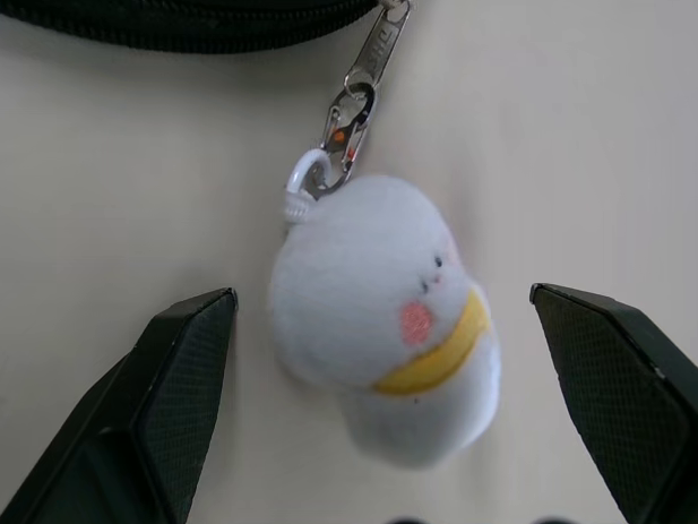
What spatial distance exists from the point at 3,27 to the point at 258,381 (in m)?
0.085

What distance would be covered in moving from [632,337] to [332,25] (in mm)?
93

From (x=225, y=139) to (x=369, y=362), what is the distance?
6.0 cm

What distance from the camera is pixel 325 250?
0.089 m

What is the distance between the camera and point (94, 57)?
8.8cm

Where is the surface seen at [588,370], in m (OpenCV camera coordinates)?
(0.044, 0.020, 0.082)

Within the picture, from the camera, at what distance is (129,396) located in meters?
0.062

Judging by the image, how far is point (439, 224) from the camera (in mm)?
98

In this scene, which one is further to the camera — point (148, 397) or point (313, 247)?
point (313, 247)

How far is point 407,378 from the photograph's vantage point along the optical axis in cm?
8.8

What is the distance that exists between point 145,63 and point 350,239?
0.187 feet

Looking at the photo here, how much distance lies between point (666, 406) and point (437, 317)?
1.54 inches

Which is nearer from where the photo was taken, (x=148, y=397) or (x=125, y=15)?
(x=148, y=397)

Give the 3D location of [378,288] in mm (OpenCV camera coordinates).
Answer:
(6, 5, 86)

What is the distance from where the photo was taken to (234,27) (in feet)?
0.313

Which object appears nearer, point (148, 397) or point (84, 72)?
point (148, 397)

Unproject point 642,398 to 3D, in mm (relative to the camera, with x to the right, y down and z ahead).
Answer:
(44, 20, 67)

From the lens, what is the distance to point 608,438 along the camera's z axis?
76 mm

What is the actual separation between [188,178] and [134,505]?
6.6 centimetres

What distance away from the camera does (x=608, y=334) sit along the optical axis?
0.249 feet

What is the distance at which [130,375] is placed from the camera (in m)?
0.065
